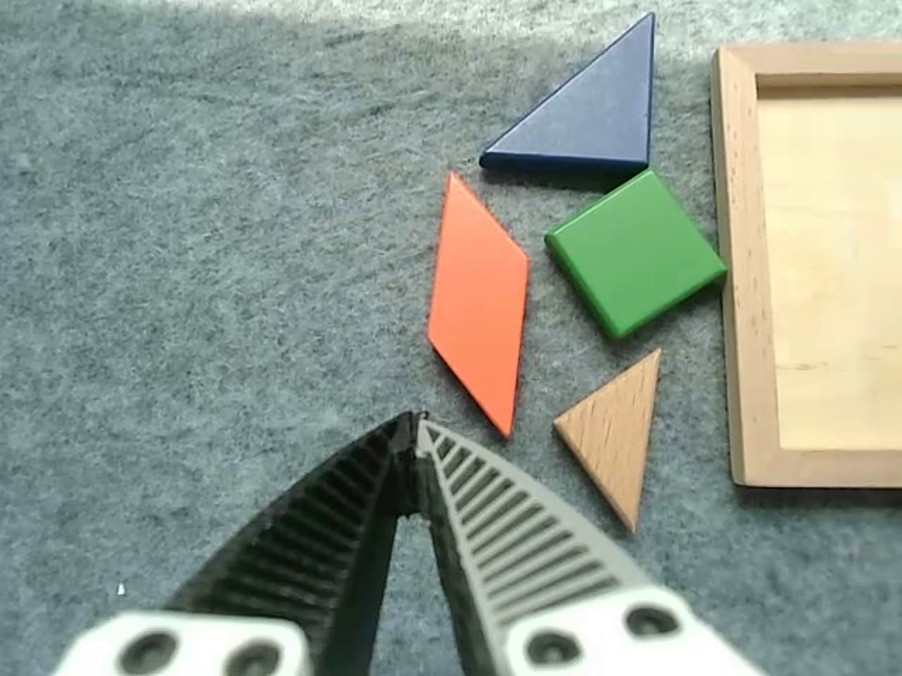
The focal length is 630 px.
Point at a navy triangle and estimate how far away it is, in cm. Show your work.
Pixel: (592, 119)
Edges: (562, 84), (636, 172)
Size in pixels = sqrt((636 - 562)^2 + (172 - 84)^2) = 115 px
Physical size: about 3.2 cm
Distance = focal length * physical size / size in pixels = 630 * 3.2 / 115 = 17.5 cm
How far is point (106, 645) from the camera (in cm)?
7.0
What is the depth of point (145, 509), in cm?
18.0
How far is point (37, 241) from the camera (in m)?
0.196
